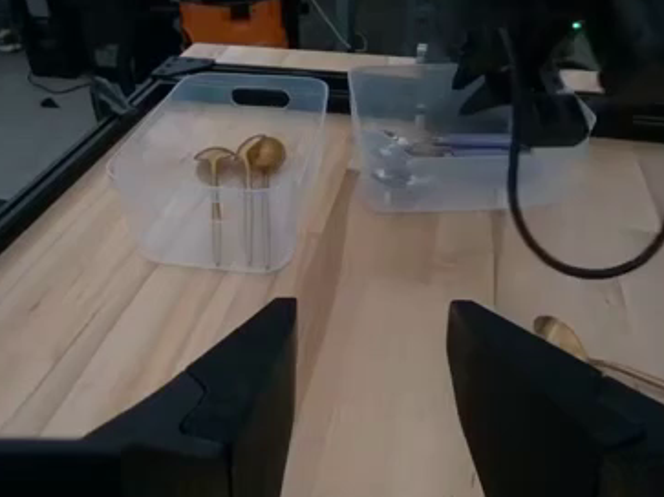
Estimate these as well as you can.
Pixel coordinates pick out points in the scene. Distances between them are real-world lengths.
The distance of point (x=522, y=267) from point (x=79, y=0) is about two hundred eighty centimetres.
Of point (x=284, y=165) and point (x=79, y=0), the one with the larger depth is point (x=79, y=0).
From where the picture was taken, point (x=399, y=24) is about three hundred twenty-one centimetres away.
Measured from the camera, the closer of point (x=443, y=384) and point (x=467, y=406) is point (x=467, y=406).
